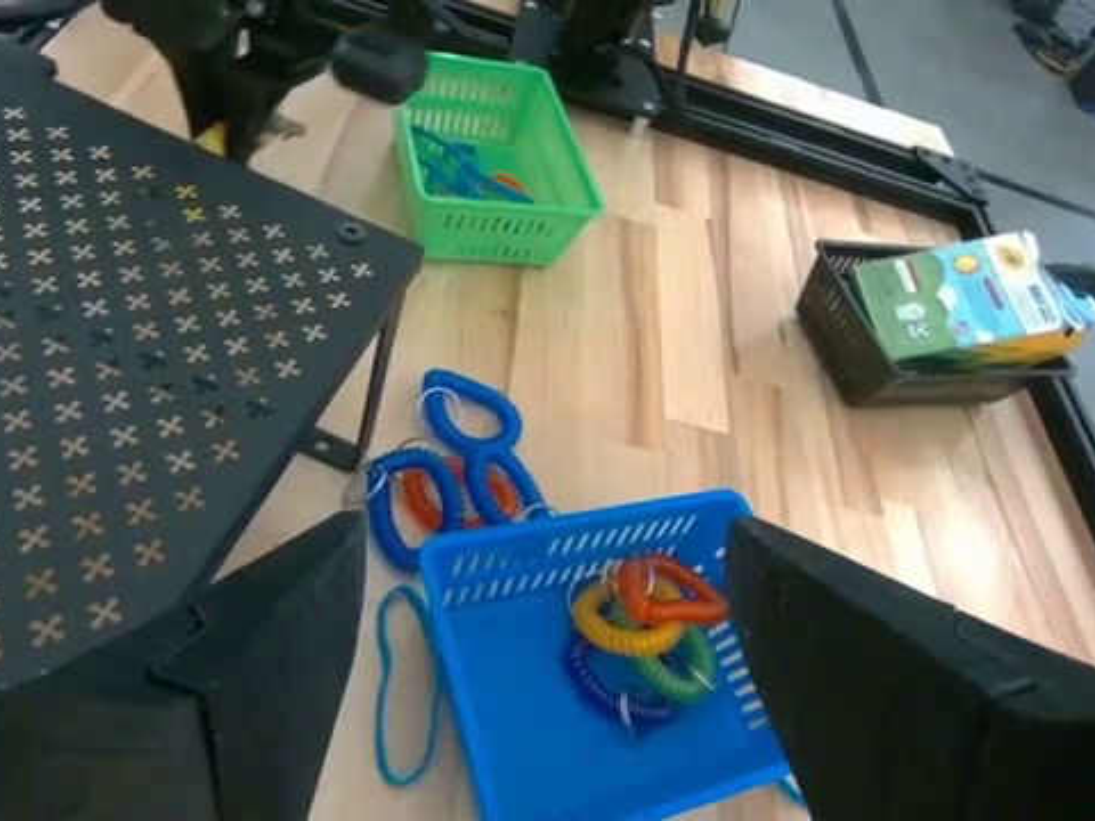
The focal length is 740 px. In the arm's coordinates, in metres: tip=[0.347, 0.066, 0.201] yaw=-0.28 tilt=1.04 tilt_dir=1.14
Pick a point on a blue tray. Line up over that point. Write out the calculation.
Blue tray: pixel (560, 765)
Spot straight below the gripper: (378, 811)
Offset right in the picture ~ 0.071 m
Offset up in the picture ~ 0.019 m
Picture right, in the arm's axes = (cos(yaw), sin(yaw)) = (cos(-0.28), sin(-0.28)) = (0.961, -0.276)
Picture up, in the arm's axes = (-sin(yaw), cos(yaw)) = (0.276, 0.961)
Move = offset right * picture right + offset up * picture up = 0.071 * (0.961, -0.276) + 0.019 * (0.276, 0.961) = (0.073, -0.001) m
Target = tip + move = (0.347, 0.066) + (0.073, -0.001) = (0.420, 0.065) m
Distance to move = sqrt(0.073**2 + (-0.001)**2) = 0.073 m
Lined up to begin with (within 0.02 m)? 0.073 >= 0.02, so no
